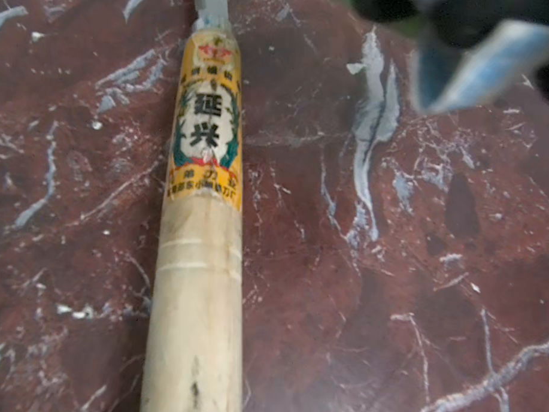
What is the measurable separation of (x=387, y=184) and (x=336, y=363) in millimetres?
70

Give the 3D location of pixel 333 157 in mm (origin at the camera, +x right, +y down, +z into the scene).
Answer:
(20, -17, 163)

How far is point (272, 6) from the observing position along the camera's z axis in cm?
18.9

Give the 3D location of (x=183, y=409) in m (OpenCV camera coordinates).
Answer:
(-0.019, 0.040, 0.082)

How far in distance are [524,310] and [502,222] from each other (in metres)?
0.03

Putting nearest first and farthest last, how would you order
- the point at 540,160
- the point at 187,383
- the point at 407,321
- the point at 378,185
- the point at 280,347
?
the point at 187,383, the point at 280,347, the point at 407,321, the point at 378,185, the point at 540,160

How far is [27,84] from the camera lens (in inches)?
4.86

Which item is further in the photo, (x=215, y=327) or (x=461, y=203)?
(x=461, y=203)

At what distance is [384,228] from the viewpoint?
158 mm

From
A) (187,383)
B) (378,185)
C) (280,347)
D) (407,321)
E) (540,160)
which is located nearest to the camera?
(187,383)

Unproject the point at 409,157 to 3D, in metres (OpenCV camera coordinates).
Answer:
(0.052, -0.018, 0.179)

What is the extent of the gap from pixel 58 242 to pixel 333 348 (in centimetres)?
8.8

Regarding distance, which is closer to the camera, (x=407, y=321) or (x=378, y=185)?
(x=407, y=321)

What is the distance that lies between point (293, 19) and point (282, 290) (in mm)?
121

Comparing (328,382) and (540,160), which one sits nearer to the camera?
(328,382)

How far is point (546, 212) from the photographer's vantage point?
0.644ft

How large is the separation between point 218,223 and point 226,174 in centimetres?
1.5

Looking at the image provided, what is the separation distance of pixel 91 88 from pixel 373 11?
9.2 cm

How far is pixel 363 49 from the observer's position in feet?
0.66

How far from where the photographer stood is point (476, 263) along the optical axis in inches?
6.60

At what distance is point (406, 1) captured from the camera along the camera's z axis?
3.84 inches

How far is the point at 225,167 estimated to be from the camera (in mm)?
114

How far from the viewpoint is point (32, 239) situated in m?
0.10
